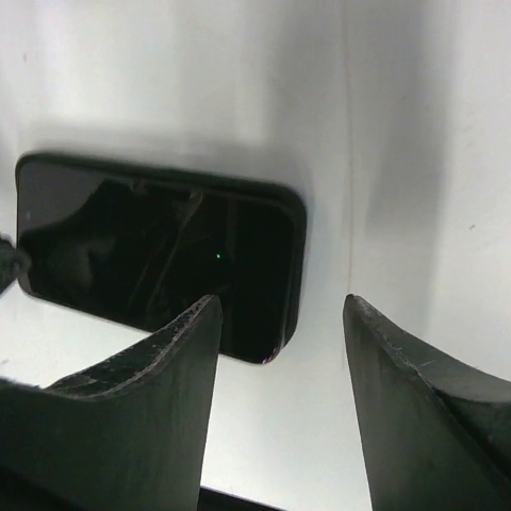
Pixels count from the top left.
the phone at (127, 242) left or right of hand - left
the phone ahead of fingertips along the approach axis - 1.9 inches
